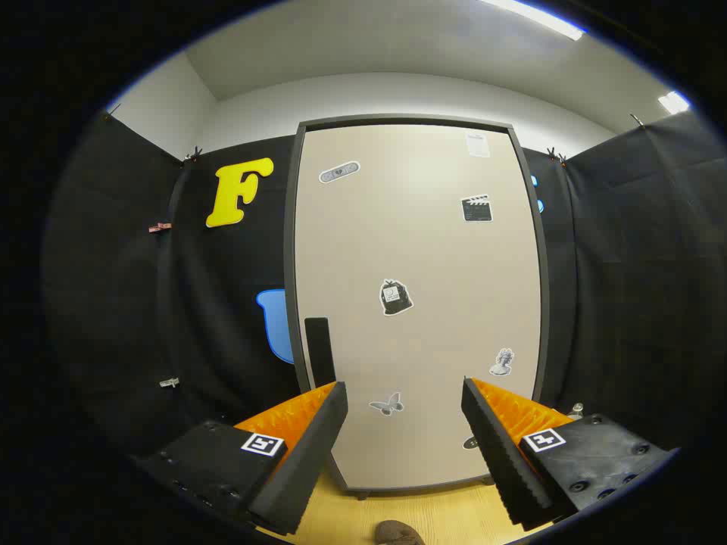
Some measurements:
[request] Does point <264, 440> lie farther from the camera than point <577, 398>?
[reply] No
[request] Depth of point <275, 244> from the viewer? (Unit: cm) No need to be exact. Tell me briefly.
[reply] About 79 centimetres.
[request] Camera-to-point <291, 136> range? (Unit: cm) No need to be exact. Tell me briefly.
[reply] I'd say 83 centimetres.
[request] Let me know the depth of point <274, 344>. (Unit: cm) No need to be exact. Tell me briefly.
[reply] 76 centimetres or so.
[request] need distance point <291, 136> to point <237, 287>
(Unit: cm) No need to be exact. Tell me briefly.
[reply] About 69 centimetres.
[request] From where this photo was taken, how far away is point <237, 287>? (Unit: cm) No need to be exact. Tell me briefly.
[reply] 78 centimetres, roughly.
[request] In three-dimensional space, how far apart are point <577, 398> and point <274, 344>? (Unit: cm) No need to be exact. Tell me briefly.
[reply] Just about 135 centimetres.
